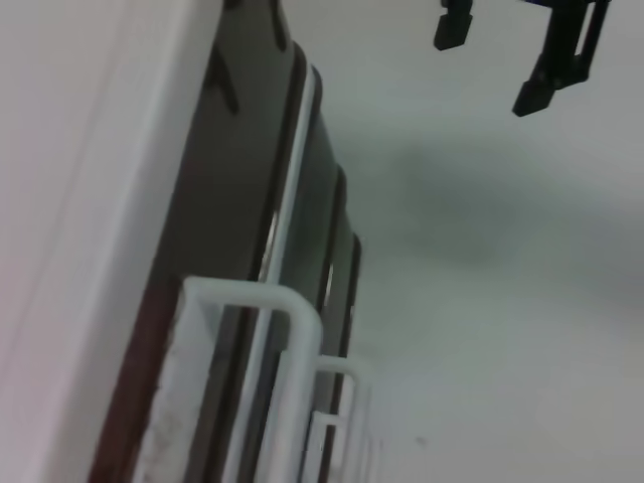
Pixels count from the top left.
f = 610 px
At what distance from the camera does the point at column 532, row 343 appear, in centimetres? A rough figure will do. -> 35 centimetres
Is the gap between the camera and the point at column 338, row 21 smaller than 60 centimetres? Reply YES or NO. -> YES
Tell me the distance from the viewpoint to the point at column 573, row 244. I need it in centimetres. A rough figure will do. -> 36 centimetres
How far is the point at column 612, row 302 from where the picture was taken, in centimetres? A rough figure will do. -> 35 centimetres
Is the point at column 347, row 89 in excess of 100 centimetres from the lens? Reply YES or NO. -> NO
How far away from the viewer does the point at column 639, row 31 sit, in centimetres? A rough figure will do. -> 38 centimetres
